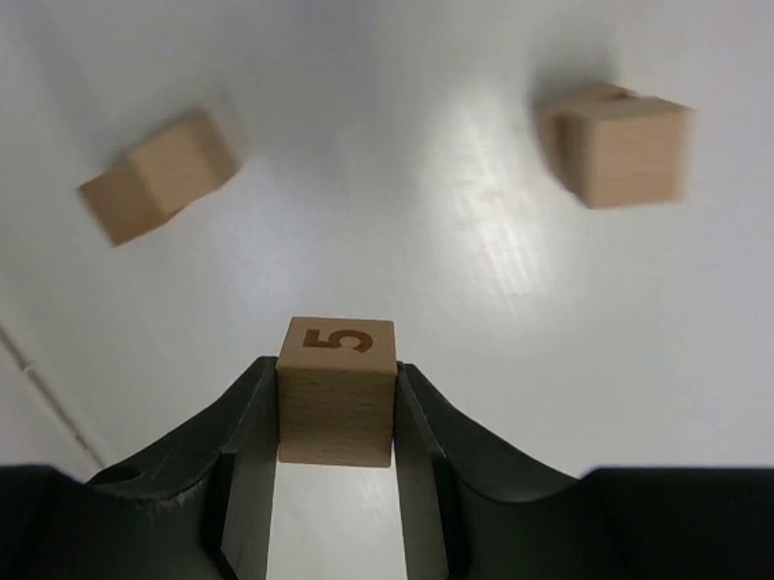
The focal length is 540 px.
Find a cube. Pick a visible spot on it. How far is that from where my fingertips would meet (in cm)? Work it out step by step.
Where the fingertips would meet: at (333, 372), depth ≈ 14.9 cm
Cube: at (338, 363), depth ≈ 13.1 cm
Forward = object depth - fingertip depth = 13.1 - 14.9 = -1.8 cm
Right of the fingertips ≈ 0.2 cm
Down from the fingertips ≈ -0.5 cm
Straight-line distance = √(forward² + right² + down²) = √((-1.8)² + 0.2² + (-0.5)²) = 1.9 cm
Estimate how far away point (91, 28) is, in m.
0.23
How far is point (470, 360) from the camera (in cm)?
28.1
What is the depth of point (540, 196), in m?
0.24
